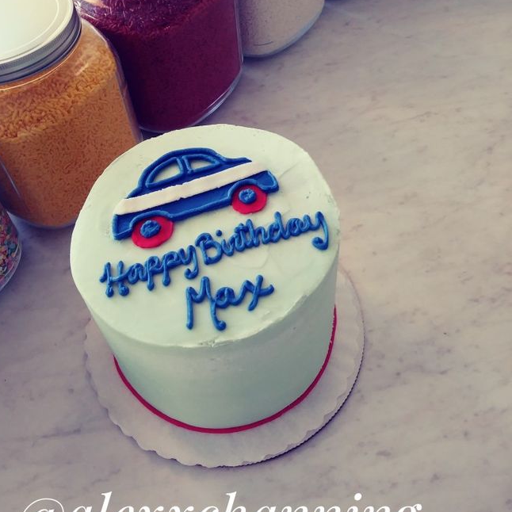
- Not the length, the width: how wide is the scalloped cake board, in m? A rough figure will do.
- 0.19 meters
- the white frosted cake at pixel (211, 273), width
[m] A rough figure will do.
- 0.18 meters
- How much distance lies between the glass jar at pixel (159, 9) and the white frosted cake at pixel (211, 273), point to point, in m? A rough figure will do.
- 0.25 meters
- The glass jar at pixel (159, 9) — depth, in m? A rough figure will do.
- 0.78 meters
